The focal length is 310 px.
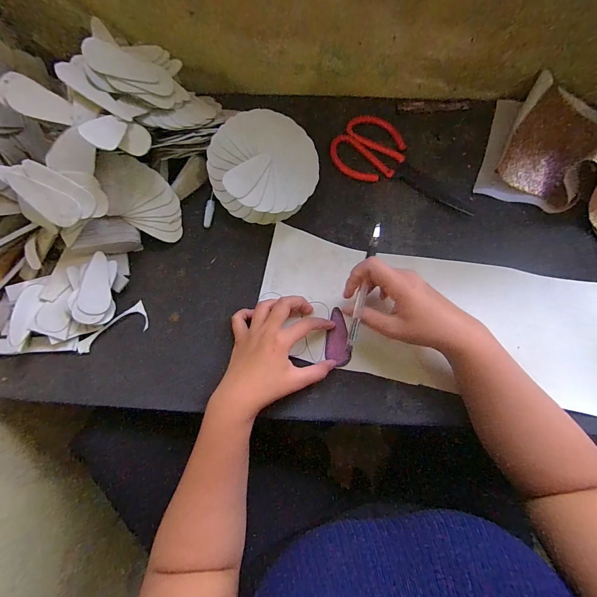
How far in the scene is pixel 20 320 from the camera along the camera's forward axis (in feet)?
1.111

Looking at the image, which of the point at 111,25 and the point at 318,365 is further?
the point at 111,25

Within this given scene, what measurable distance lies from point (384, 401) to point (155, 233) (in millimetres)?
343

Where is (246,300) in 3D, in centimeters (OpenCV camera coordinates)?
(-6.5, 0.2, 38.7)

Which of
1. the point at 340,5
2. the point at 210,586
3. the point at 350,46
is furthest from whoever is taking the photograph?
the point at 350,46

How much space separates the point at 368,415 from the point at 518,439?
14.2 centimetres

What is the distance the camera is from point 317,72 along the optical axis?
42.8cm

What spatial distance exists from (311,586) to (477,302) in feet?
1.131

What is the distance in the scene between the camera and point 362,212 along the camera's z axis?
0.416 m

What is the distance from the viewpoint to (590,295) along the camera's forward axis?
36.9 cm

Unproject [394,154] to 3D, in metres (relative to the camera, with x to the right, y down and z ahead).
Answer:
(0.132, -0.197, 0.425)

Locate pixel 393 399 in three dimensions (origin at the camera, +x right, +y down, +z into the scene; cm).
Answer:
(10.9, 11.6, 35.4)

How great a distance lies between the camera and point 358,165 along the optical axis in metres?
0.426

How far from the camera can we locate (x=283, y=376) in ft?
1.047

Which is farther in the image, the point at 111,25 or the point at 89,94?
the point at 111,25

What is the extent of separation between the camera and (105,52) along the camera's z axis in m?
0.317

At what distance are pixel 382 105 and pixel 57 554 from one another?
2.829ft

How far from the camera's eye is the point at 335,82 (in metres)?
0.442

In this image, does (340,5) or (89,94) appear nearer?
(89,94)

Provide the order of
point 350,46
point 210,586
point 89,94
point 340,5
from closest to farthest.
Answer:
1. point 210,586
2. point 89,94
3. point 340,5
4. point 350,46

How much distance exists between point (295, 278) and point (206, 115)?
9.20 inches

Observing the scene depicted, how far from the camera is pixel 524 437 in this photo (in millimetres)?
292

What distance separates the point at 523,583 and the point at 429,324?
8.55 inches
